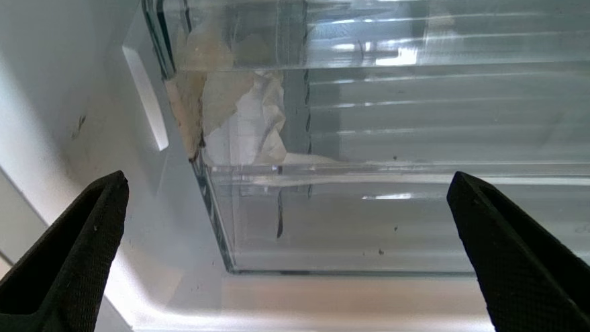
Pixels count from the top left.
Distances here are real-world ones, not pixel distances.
measured distance pixel column 424, row 305 to pixel column 127, row 281: 0.136 metres
range pixel column 292, row 276 to pixel column 275, row 275: 0.008 metres
more distant: pixel column 127, row 281 or pixel column 275, row 275: Pixel column 275, row 275
estimated 3D distance, pixel column 339, row 308 to pixel column 410, row 320: 0.033 metres
